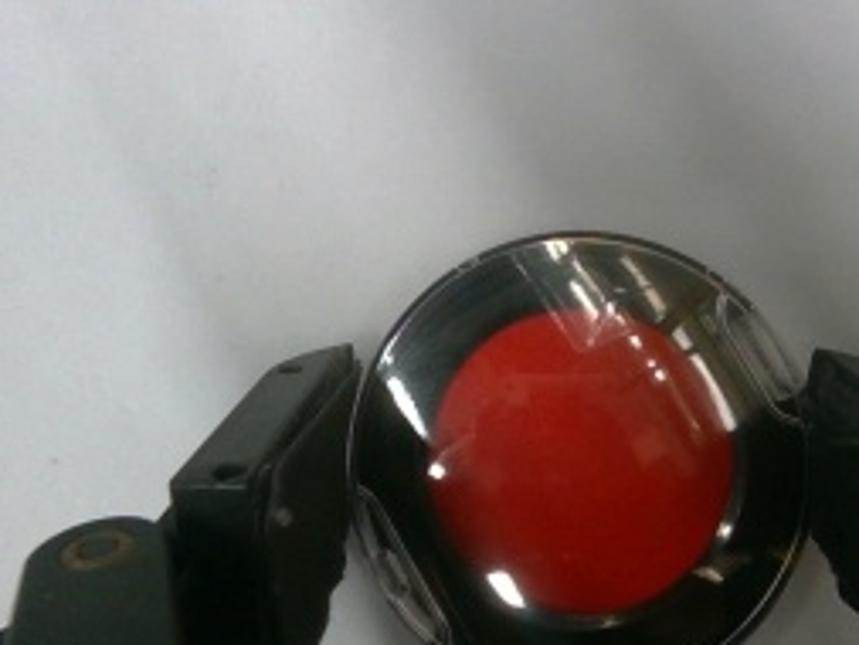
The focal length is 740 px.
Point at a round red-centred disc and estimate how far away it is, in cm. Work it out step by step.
Location: (585, 466)
Opposite edges: (504, 327), (651, 599)
Size in the image = √((651 - 504)² + (599 - 327)²) = 309 px
Real size ≈ 3.4 cm
Depth = focal length · real size / size in the image = 740 · 3.4 / 309 = 8.1 cm
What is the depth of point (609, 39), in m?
0.110
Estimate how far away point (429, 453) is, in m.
0.083
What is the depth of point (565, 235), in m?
0.085
